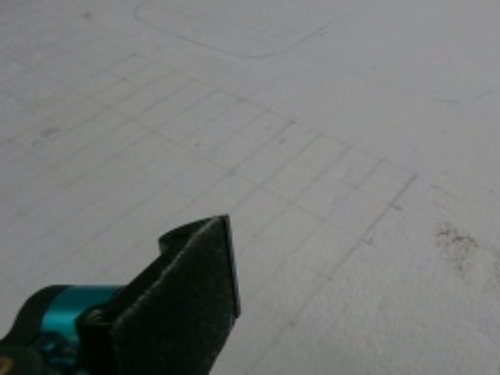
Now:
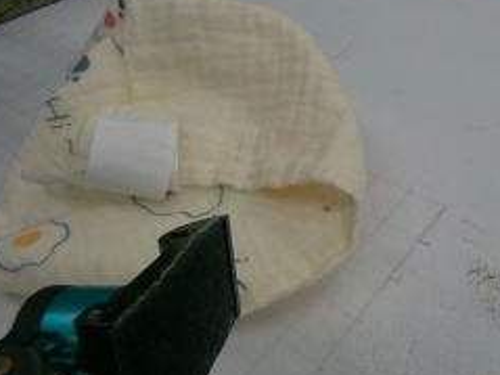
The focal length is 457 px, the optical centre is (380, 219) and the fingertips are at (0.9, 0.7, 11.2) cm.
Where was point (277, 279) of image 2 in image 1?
[250, 242]
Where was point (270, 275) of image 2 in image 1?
[244, 238]
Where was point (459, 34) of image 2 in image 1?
[435, 14]
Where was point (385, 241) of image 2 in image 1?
[358, 206]
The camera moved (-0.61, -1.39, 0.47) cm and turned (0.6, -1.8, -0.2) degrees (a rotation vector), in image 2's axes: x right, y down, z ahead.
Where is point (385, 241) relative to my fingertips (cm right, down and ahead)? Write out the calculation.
Same point in image 1: (358, 206)
Lens distortion: small
With the camera's turn undone = (358, 206) rotated by (-0.6, 1.8, 0.2) degrees = (372, 211)
Disparity in y = 211 - 241 = -30 px
Pixels from centre = 211 - 219 = -8 px
Depth = (focal length × move down - pixels from centre × move ahead) / disparity = (457 × (-1.39) - (-8) × 0.47) / (-30) = (-635.23 - (-3.76)) / (-30) = -631.47 / (-30) = 21.0 cm
Right of the camera = (x - centre x) × depth / focal length = (385 - 380) × 21.0 / 457 = 0.2 cm
Down from the camera = (y - centre y) × depth / focal length = (241 - 219) × 21.0 / 457 = 1.0 cm
From the fingertips = (right, down, depth) - fingertips = (0.2, 1.0, 21.0) - (0.9, 0.7, 11.2) = (-0.7, 0.3, 9.8) cm
Is that point where the fingertips would close? no
